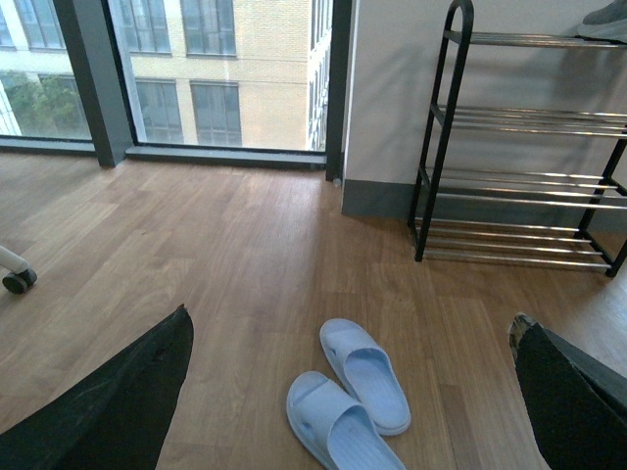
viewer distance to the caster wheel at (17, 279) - 0.87 m
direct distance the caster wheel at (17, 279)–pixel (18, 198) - 0.58 m
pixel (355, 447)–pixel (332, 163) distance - 1.03 m
